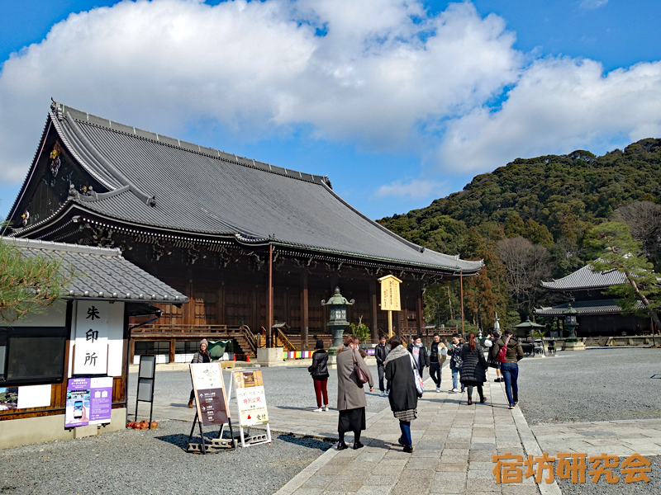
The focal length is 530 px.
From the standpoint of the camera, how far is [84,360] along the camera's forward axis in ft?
27.5

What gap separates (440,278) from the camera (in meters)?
35.8

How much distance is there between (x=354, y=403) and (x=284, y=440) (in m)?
1.58

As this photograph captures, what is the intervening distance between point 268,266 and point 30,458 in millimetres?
17911

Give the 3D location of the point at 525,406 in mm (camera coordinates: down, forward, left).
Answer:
(3124, 10383, -3822)

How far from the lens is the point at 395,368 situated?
6773 mm

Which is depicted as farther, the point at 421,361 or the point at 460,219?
the point at 460,219

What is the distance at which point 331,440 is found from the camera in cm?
766

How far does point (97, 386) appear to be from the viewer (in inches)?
331

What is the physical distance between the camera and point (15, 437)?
7551 mm

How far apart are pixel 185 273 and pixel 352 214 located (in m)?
17.4

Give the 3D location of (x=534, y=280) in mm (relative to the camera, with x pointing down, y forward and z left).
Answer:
(3714, 60156, -23270)

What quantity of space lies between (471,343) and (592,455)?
15.2ft

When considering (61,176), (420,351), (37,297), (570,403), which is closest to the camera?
(37,297)

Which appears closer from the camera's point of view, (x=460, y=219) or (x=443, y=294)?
(x=443, y=294)

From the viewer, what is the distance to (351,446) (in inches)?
274

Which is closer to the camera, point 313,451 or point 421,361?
point 313,451

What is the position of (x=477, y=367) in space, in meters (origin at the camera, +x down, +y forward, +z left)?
(2.39, 10.53, -2.92)

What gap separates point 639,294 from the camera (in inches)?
1468

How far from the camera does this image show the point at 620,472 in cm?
536

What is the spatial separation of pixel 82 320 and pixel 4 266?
318 centimetres

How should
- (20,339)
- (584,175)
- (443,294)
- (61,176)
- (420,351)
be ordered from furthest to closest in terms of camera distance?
(584,175), (443,294), (61,176), (420,351), (20,339)

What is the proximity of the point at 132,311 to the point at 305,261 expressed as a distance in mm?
17016
